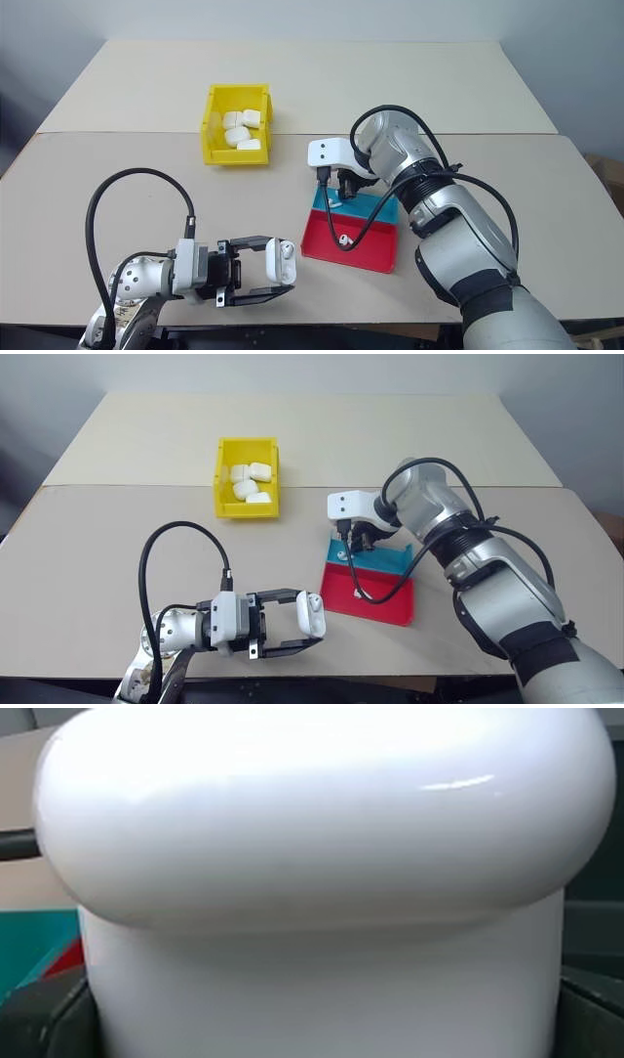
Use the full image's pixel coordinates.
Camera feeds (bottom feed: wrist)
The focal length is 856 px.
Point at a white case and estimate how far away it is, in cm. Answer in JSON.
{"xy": [322, 916], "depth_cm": 7.4}
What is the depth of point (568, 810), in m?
0.069
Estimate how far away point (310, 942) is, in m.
0.082
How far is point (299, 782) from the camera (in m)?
0.069
